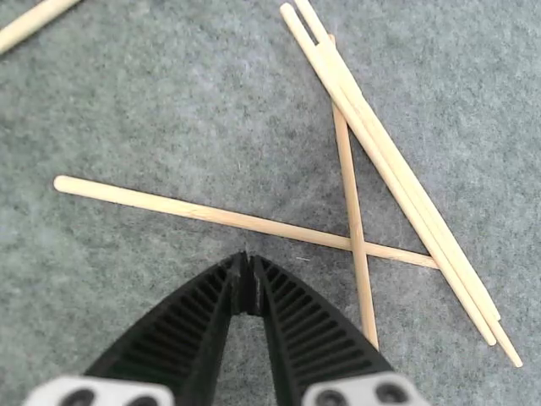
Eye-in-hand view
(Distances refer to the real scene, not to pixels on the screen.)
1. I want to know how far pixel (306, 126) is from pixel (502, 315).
14.8 centimeters.
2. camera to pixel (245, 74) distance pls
16.9 centimeters.
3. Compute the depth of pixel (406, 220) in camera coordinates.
19.1 centimeters.
